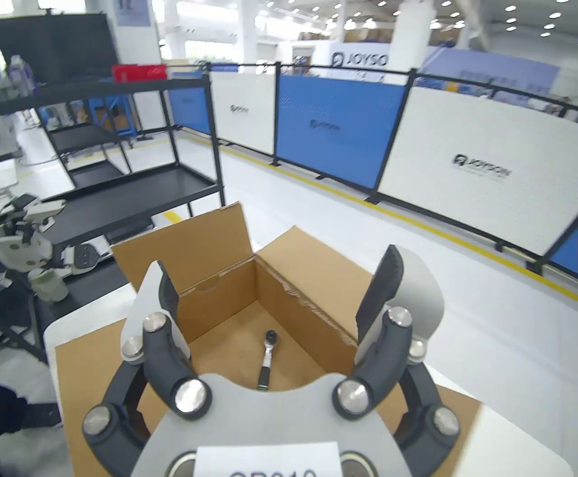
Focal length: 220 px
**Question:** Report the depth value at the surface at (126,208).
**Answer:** Approximately 648 mm

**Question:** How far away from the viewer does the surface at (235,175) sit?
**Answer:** Approximately 2634 mm

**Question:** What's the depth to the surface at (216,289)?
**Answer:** Approximately 433 mm

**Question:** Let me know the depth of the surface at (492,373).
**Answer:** Approximately 1012 mm

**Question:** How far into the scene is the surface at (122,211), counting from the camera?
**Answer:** Approximately 640 mm

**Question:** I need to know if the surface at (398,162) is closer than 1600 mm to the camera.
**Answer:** No

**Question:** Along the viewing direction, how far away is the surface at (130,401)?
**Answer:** Approximately 69 mm

